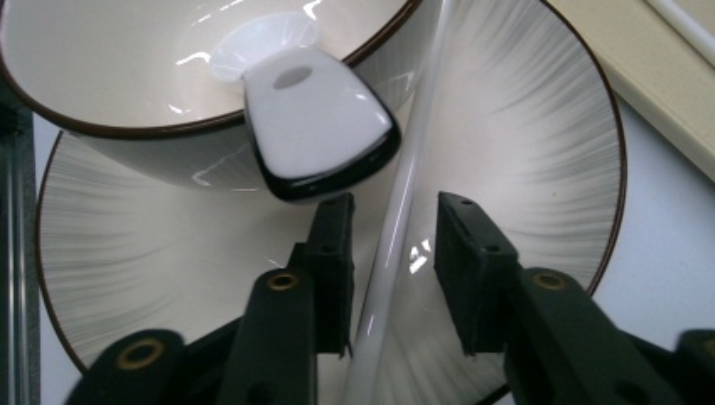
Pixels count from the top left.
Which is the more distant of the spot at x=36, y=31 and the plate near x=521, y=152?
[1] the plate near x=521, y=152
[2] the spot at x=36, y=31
1
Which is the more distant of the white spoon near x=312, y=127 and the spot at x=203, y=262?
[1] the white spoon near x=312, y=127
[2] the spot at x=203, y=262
2
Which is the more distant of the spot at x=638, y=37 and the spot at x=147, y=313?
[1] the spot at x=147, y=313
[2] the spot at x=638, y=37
2
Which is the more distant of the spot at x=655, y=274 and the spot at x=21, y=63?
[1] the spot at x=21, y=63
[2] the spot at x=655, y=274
2
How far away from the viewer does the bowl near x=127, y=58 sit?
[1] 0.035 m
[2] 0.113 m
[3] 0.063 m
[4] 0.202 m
2
